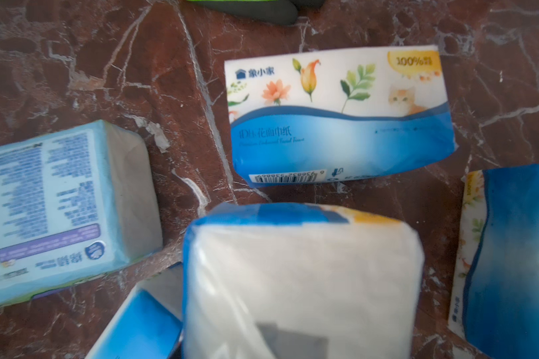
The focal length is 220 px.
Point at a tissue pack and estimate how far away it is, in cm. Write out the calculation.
Position in the image: (301, 283)
Endpoints: (183, 287), (420, 287)
Apparent size = 420 - 183 = 237 px
Real size: about 6.2 cm
Distance from the camera = focal length * real size / apparent size = 220 * 6.2 / 237 = 5.8 cm
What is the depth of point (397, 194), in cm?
21.5
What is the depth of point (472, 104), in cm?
22.8
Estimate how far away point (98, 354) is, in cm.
12.8
